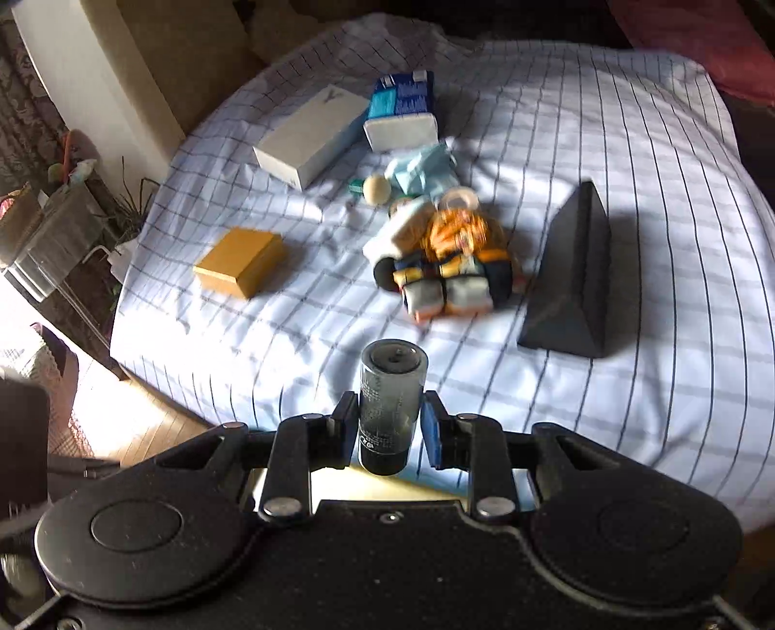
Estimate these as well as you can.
**Question:** bigger irl: the white box at pixel (x=309, y=140) or the wooden ball at pixel (x=377, y=189)? Answer in JSON.
**Answer:** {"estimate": "white box"}

**Question:** Up or down: where is the yellow box at pixel (x=239, y=262) in the image relative to the blue tissue pack at pixel (x=402, y=111)? Answer in JSON.
**Answer:** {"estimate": "down"}

**Question:** When the black triangular case at pixel (x=577, y=276) is moved to the blue tissue pack at pixel (x=402, y=111), does it go right or left in the photo? Answer in JSON.
**Answer:** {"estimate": "left"}

**Question:** If the robot picked up the black triangular case at pixel (x=577, y=276), would it need to carry it left or right to reach the yellow box at pixel (x=239, y=262)? Answer in JSON.
**Answer:** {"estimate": "left"}

**Question:** In the photo, does the dark grey cylindrical bottle at pixel (x=391, y=397) lie right or left of the black triangular case at pixel (x=577, y=276)? Answer in JSON.
**Answer:** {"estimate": "left"}

**Question:** Please say whether the yellow box at pixel (x=239, y=262) appears left or right of the wooden ball at pixel (x=377, y=189) in the photo. Answer in JSON.
**Answer:** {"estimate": "left"}

